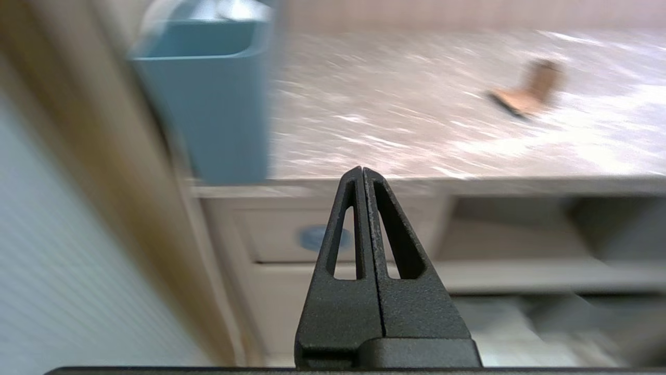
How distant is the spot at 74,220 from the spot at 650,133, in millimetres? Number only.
832

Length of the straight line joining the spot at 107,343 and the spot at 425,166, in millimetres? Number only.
563

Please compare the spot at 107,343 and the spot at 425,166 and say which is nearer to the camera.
spot at 425,166

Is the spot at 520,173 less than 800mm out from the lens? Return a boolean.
true

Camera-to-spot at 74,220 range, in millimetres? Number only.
447

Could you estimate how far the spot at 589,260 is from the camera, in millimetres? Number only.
826

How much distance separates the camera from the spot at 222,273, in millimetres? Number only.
707

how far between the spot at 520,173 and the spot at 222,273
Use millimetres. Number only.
580

